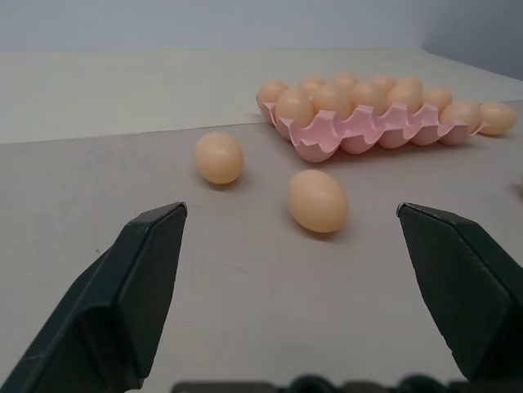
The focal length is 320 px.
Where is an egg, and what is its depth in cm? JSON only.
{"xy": [316, 198], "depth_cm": 21.4}
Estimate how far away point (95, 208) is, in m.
0.222
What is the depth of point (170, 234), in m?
0.088
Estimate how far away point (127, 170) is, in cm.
26.5
